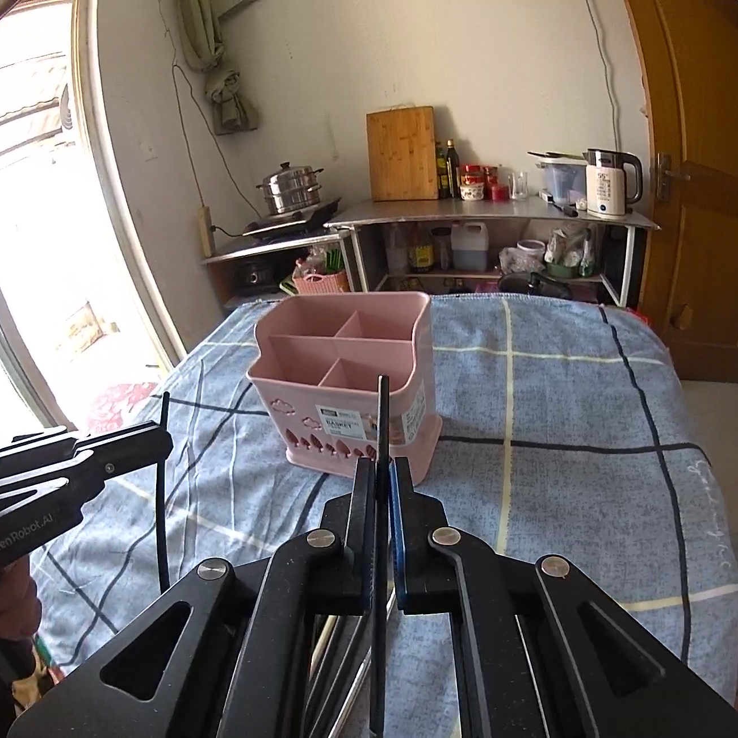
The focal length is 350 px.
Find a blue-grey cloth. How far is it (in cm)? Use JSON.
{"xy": [567, 449], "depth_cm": 28.8}
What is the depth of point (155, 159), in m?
1.005
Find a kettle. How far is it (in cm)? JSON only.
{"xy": [606, 175], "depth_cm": 78.2}
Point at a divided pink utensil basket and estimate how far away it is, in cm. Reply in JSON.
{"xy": [325, 347], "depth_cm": 29.1}
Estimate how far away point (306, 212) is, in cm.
123.7
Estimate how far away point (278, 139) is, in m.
1.386
